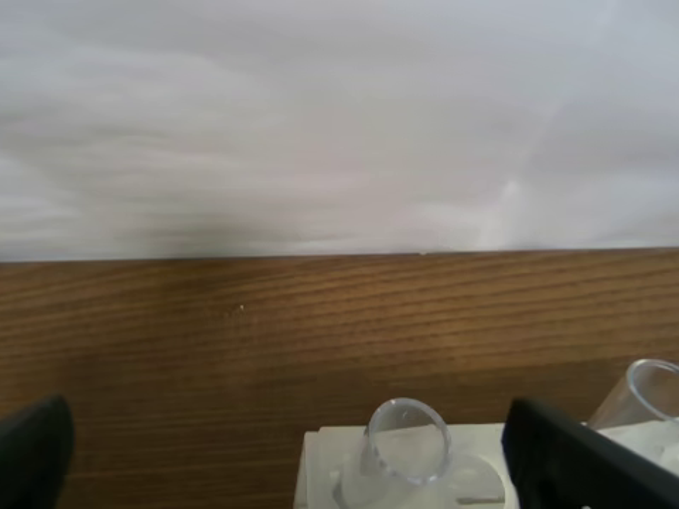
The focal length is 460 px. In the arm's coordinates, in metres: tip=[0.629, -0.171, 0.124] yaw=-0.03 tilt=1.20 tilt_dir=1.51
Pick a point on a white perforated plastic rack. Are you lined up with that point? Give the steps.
White perforated plastic rack: pixel (330, 474)
Where the gripper would land if it went straight down: below the picture
Offset right in the picture ≈ 0.013 m
Offset up in the picture ≈ 0.002 m
Picture right, in the arm's axes = (cos(yaw), sin(yaw)) = (cos(-0.03), sin(-0.03)) = (1.000, -0.030)
Picture up, in the arm's axes = (-sin(yaw), cos(yaw)) = (0.030, 1.000)
Move = offset right · picture right + offset up · picture up = 0.013 · (1.000, -0.030) + 0.002 · (0.030, 1.000) = (0.013, 0.002) m
Target = tip + move = (0.629, -0.171) + (0.013, 0.002) = (0.642, -0.169) m
Distance to move = √(0.013² + 0.002²) = 0.013 m
Lined up (within 0.02 m)? 0.013 < 0.02, so yes
